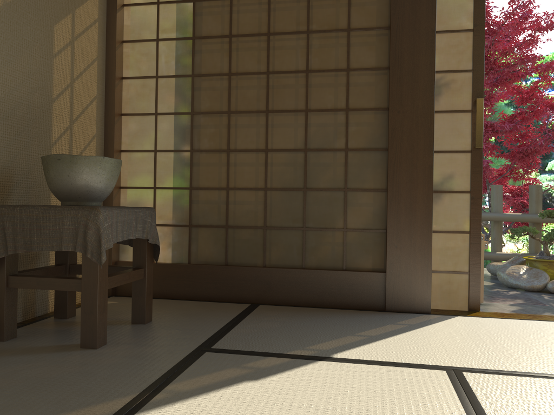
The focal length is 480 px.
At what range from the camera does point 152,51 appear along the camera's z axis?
10.6ft

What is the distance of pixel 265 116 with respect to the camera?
3.09 m

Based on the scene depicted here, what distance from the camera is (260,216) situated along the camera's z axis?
122 inches

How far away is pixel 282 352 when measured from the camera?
78.6 inches

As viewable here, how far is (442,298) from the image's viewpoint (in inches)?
118

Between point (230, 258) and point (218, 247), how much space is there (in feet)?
0.35

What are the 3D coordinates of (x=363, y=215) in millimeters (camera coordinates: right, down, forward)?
(538, 49, 2974)

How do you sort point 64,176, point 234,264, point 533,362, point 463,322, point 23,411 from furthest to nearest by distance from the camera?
point 234,264 → point 463,322 → point 64,176 → point 533,362 → point 23,411

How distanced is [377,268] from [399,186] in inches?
20.8

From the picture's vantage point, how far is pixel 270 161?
10.1 feet

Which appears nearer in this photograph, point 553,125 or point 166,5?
point 166,5

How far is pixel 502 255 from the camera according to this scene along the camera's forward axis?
17.2ft

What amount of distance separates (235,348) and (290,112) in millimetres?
1606

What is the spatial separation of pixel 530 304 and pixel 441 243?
129 cm

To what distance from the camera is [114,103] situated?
3.19 metres

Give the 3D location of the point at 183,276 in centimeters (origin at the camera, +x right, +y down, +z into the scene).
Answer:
(-61, 46, 314)

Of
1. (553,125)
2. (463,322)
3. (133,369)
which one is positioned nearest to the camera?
(133,369)

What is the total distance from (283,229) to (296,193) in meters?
0.25

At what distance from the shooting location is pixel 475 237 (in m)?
2.94

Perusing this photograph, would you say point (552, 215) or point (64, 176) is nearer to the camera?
point (64, 176)

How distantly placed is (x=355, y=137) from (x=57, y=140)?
1755 millimetres

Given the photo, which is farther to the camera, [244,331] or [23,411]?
[244,331]

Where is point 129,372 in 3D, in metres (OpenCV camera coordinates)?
(-0.53, 0.59, 1.72)
